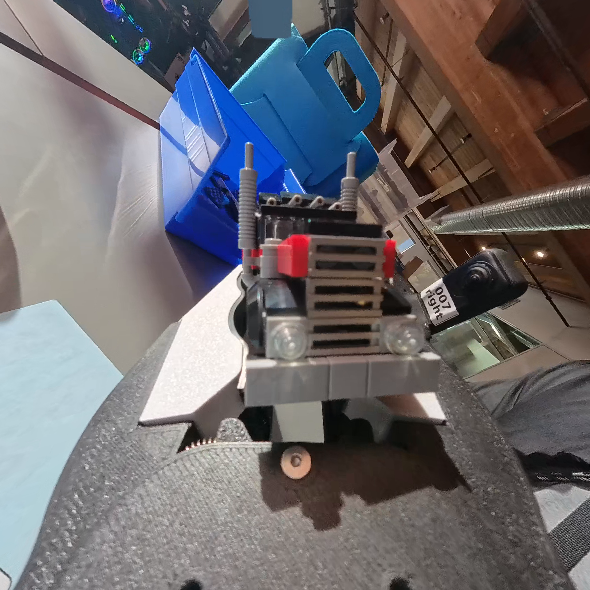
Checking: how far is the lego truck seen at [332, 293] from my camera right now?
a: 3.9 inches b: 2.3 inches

b

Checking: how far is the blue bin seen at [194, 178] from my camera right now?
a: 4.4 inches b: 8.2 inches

b

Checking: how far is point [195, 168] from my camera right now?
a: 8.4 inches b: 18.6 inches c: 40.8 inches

a

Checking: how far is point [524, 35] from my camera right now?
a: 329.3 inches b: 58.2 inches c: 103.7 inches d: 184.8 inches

c

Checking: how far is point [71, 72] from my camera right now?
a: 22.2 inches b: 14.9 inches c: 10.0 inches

c

